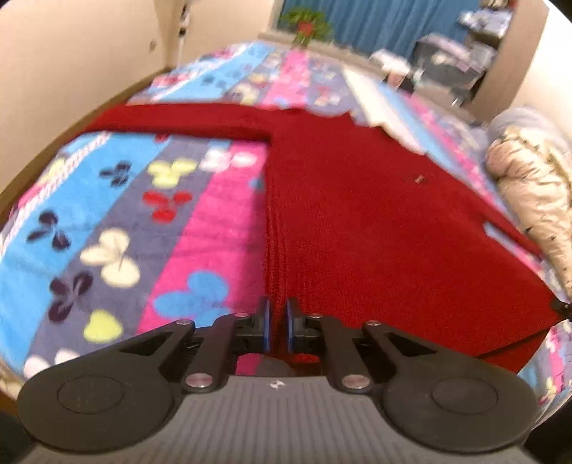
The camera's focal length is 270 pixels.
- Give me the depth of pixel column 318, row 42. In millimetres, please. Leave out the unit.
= 1745
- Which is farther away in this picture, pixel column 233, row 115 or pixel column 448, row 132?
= pixel column 448, row 132
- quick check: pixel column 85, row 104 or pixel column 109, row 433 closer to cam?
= pixel column 109, row 433
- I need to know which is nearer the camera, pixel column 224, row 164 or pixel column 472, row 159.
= pixel column 224, row 164
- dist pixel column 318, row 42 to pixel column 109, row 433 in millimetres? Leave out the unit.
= 2412
